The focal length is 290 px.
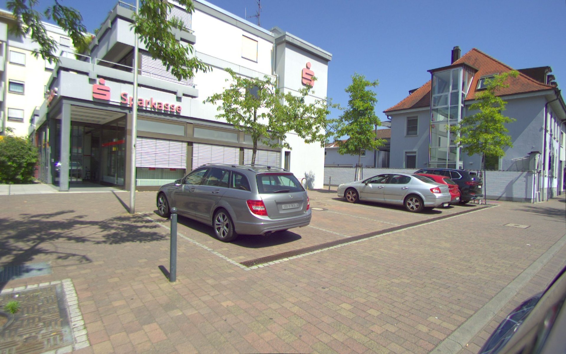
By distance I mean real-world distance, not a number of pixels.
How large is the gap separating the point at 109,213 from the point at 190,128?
7494mm

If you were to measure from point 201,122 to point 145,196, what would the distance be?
16.5 ft

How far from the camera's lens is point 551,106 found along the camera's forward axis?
69.9 feet

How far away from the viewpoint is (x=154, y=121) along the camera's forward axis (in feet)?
43.8

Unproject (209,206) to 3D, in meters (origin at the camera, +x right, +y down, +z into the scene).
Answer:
(-1.42, 0.65, 5.98)

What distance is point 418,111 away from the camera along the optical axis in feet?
86.1

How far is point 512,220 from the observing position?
392 inches

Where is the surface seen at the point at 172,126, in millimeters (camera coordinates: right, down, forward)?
(-5072, -2180, 13949)

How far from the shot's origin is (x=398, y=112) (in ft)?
89.6

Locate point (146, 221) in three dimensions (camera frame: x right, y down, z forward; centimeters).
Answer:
(-308, 108, 680)

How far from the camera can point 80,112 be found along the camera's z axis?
1278 centimetres

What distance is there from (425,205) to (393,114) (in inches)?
732

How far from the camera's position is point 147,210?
8285 mm

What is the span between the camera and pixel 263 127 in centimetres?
999

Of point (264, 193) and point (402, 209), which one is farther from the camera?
point (402, 209)

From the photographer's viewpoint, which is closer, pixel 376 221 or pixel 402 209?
pixel 376 221

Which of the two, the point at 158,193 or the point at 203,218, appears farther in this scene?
the point at 158,193

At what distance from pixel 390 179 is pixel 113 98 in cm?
1185

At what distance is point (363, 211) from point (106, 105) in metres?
11.0

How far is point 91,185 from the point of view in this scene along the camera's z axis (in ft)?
49.7

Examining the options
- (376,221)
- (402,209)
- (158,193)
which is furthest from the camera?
(402,209)

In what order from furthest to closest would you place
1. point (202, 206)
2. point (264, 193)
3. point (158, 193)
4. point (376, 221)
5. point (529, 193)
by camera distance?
point (529, 193) → point (376, 221) → point (158, 193) → point (202, 206) → point (264, 193)

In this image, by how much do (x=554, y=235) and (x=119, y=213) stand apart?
11.3 m
